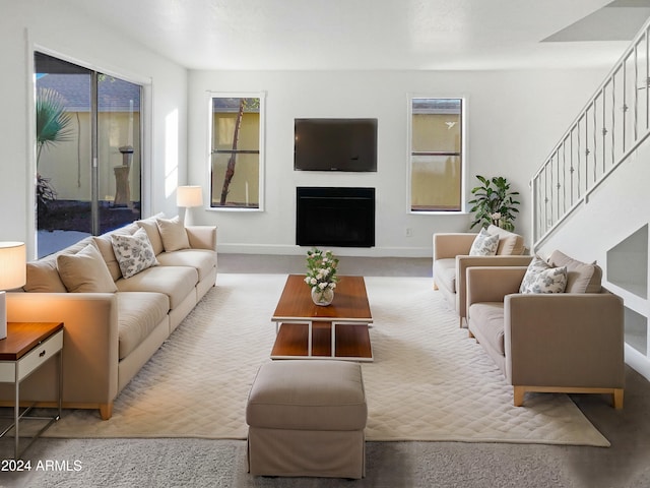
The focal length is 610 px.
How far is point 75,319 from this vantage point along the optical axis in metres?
3.44

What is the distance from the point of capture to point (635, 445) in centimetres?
318

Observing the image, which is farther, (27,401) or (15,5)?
(15,5)

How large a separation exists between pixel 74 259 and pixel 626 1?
218 inches

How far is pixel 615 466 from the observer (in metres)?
2.96

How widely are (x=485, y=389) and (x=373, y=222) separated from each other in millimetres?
5641

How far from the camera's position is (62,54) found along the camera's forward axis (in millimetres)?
5426

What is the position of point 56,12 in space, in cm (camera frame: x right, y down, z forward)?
(-231, -198, 527)

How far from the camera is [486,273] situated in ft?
15.6

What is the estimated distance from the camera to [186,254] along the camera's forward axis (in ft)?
21.2

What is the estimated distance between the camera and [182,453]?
120 inches

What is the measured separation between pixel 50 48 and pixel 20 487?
3.79 m

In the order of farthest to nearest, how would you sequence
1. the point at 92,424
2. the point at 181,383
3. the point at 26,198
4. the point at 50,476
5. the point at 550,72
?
the point at 550,72 → the point at 26,198 → the point at 181,383 → the point at 92,424 → the point at 50,476

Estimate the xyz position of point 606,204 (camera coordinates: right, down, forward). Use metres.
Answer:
(2.17, -0.30, 4.72)

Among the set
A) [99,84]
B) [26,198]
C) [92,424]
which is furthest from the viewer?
[99,84]

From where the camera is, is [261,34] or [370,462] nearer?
[370,462]

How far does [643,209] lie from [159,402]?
3.43m

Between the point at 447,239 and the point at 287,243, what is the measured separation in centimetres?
340

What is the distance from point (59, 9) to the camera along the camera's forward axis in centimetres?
532

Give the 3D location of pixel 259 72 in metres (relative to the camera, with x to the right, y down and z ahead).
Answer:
(-1.00, -2.61, 9.36)

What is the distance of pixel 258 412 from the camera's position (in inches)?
110

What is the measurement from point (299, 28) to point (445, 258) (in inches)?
115
